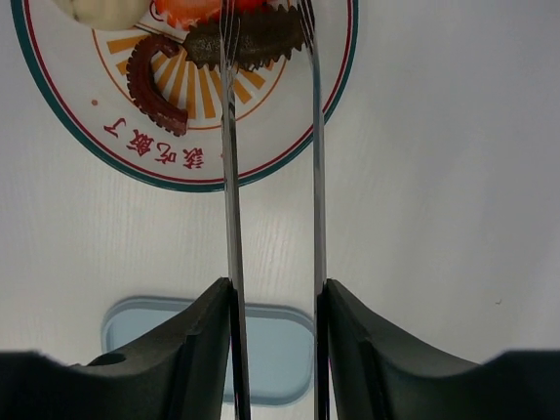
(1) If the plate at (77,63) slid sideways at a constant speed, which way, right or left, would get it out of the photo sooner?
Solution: Left
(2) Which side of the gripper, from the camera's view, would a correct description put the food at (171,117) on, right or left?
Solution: Left
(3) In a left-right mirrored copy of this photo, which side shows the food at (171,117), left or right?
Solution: Right
